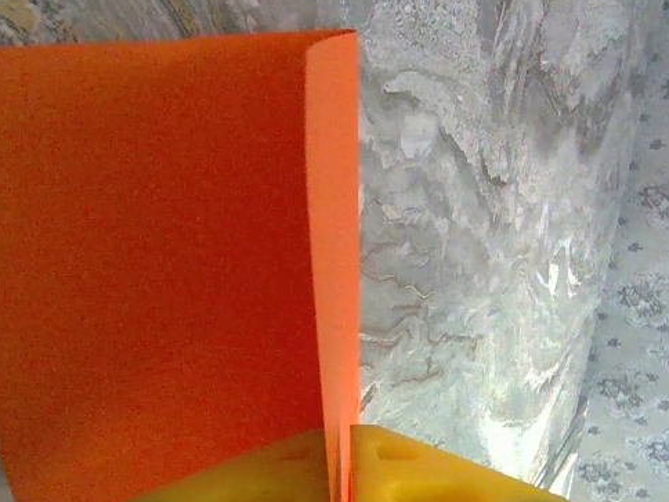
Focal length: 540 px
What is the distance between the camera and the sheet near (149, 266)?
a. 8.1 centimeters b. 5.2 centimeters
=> a
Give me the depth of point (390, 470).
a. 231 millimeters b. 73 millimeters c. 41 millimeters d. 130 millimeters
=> b
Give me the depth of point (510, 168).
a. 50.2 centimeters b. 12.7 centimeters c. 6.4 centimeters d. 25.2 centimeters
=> d
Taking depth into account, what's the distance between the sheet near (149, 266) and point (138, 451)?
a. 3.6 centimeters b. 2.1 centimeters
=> a
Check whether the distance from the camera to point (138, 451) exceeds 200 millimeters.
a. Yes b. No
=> b
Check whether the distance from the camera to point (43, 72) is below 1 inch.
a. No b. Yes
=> a
